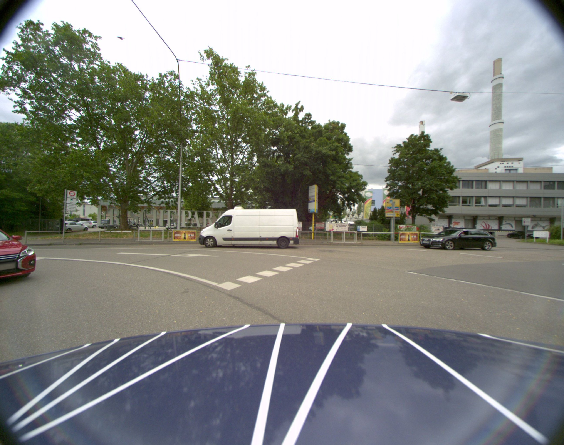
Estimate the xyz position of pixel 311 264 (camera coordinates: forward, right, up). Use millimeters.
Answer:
(7866, 1141, -1560)

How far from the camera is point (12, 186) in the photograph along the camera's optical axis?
21.9m

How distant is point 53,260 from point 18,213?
2638cm

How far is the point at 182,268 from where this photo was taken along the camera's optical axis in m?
6.91

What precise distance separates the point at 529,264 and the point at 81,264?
18.3 meters

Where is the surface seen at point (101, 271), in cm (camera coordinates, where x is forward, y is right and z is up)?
(643, -590, -153)

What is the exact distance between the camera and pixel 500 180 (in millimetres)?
38739

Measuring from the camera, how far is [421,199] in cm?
2111

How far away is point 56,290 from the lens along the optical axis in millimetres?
4755

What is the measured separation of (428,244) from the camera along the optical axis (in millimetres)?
13858

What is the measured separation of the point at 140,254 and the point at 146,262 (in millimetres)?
2761

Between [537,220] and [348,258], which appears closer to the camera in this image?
[348,258]

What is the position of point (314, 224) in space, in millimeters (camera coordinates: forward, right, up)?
(21887, 3436, 47)

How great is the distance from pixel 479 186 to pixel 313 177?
40.3 m

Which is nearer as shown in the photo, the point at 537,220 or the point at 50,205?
the point at 50,205

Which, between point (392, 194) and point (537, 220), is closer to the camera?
point (392, 194)

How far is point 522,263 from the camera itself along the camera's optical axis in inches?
354

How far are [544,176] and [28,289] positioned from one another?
6646 cm

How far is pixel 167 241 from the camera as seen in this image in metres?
15.8

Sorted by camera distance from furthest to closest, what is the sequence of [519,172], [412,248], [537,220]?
[537,220], [519,172], [412,248]

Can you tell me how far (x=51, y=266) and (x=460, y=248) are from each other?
802 inches

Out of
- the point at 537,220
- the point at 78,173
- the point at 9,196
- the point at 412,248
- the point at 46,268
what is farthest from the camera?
the point at 537,220

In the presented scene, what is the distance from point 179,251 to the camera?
11.2 meters
